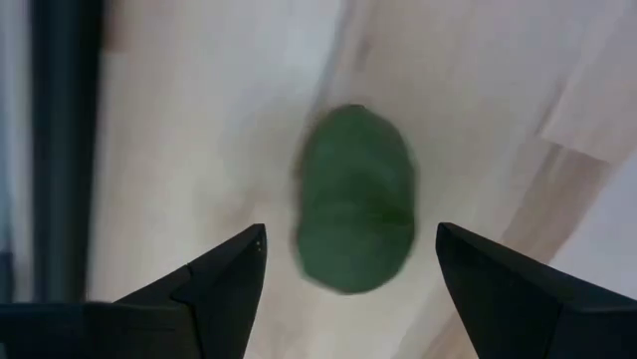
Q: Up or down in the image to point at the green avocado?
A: Move up in the image.
